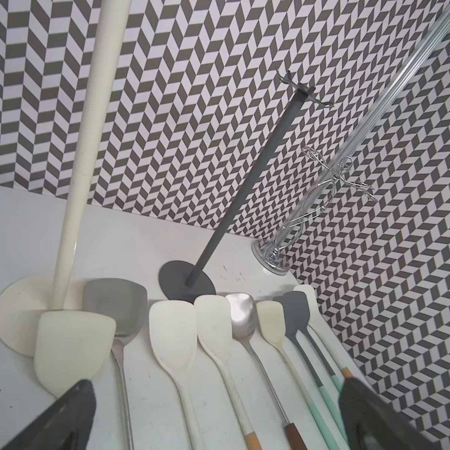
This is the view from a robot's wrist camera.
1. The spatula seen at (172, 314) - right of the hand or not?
No
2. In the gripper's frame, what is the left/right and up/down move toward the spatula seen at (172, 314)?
Left: 59mm, down: 228mm
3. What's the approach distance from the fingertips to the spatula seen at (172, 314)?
About 288mm
